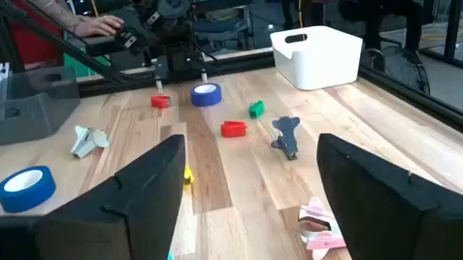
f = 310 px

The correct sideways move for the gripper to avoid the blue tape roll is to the right.
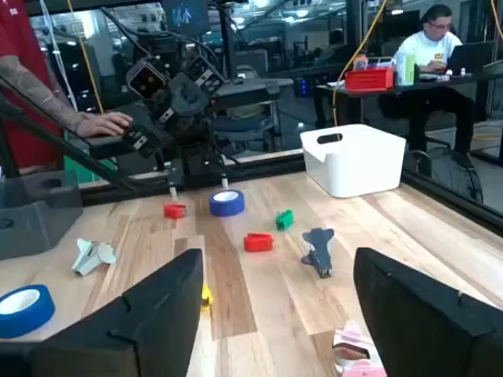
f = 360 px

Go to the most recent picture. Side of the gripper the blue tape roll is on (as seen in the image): left
